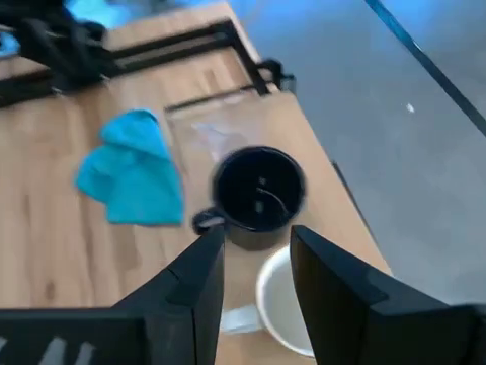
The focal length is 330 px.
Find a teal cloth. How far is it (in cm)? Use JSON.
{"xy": [128, 175], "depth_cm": 60.5}
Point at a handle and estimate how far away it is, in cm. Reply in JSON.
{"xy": [207, 218], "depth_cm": 35.7}
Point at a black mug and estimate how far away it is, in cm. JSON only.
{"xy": [258, 178], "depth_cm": 38.7}
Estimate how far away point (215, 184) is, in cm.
34.8
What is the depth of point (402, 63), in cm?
182.7
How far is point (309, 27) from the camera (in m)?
2.012
